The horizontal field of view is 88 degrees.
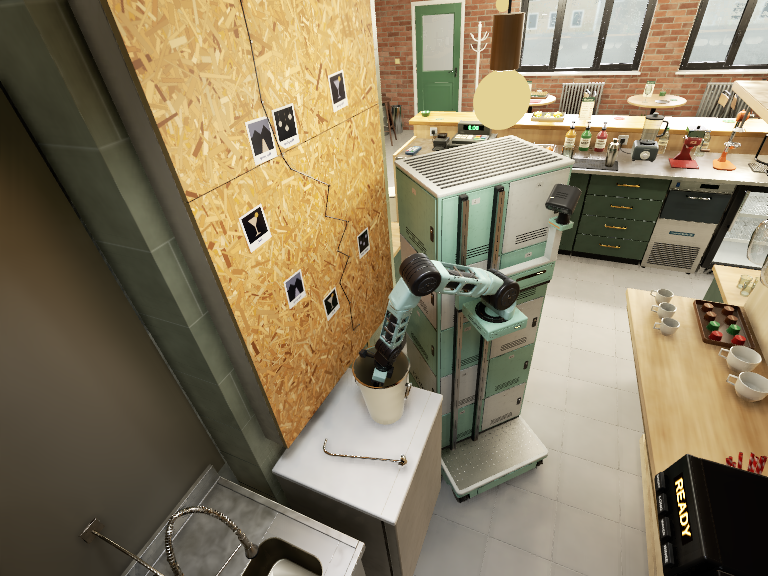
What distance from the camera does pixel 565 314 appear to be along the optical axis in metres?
3.294

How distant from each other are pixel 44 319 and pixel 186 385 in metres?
0.469

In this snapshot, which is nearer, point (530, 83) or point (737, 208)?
point (737, 208)

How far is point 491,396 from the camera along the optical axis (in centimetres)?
211.9

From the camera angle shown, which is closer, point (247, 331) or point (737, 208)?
point (247, 331)

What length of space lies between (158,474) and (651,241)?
3964mm

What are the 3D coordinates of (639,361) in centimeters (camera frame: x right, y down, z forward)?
(96.8, 27.8, 150.5)

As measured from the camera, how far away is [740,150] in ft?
10.973

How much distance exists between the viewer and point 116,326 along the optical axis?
1.041 m

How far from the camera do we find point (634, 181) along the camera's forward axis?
328.2 centimetres

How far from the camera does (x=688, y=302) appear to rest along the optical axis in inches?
68.59

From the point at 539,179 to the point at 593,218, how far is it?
100.32 inches

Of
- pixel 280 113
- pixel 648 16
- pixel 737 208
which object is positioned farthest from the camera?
pixel 648 16

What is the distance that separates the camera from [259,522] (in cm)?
136.5

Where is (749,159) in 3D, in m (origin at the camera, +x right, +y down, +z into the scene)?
(2.990, -1.051, 3.252)

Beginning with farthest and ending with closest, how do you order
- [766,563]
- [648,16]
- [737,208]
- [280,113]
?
1. [648,16]
2. [737,208]
3. [280,113]
4. [766,563]

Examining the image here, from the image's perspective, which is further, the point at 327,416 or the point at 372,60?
the point at 327,416

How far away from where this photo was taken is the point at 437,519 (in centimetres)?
211.4

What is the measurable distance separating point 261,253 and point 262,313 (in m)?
0.174

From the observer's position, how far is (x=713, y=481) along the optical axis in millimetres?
747

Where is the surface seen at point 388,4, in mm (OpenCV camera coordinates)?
(76, -4783, 6707)

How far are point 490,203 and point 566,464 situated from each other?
1730 mm

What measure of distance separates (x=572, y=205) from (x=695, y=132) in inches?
103.85
